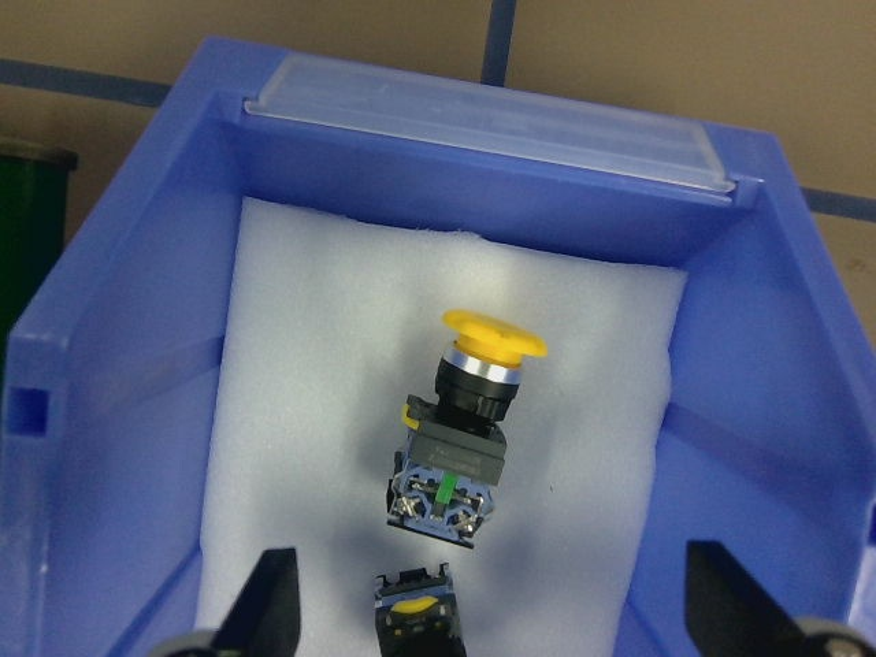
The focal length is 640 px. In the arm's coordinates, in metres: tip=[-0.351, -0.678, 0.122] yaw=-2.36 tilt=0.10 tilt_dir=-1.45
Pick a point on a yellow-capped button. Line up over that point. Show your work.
Yellow-capped button: pixel (471, 419)
Where the gripper would land: (468, 498)
Gap right in the image ≈ 0.002 m
Gap up in the image ≈ 0.026 m
Image right, in the arm's axes = (cos(yaw), sin(yaw)) = (cos(-2.36), sin(-2.36)) = (-0.710, -0.704)
Image up, in the arm's axes = (-sin(yaw), cos(yaw)) = (0.704, -0.710)
Move = gap right · image right + gap up · image up = 0.002 · (-0.710, -0.704) + 0.026 · (0.704, -0.710) = (0.017, -0.020) m
New position = tip + move = (-0.351, -0.678) + (0.017, -0.020) = (-0.334, -0.698) m
Distance to move = √(0.017² + (-0.020)²) = 0.026 m
Lined up to begin with (within 0.02 m)? 0.026 ≥ 0.02, so no
